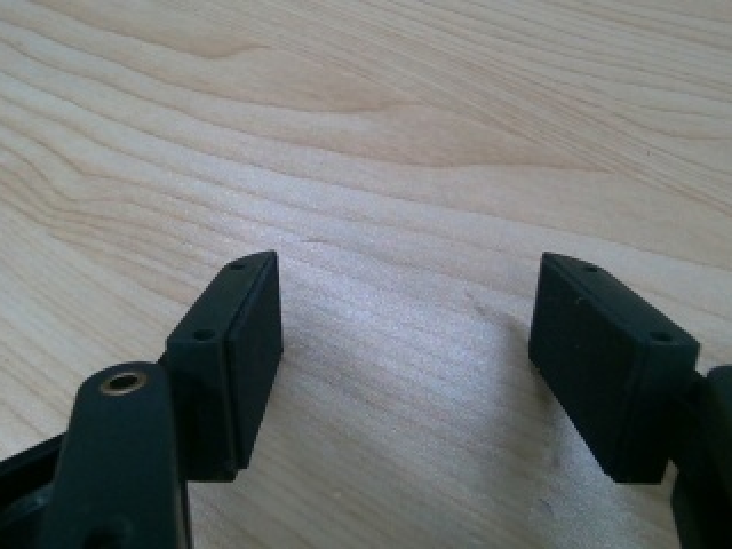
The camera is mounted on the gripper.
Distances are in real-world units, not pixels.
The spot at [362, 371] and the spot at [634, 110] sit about 11 cm from each other.
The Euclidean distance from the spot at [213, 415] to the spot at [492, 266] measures 8 cm.
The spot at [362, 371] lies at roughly 11 cm from the camera.
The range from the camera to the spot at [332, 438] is 10 cm.
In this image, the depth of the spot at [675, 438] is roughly 7 cm.
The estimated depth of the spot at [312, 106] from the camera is 14 cm.
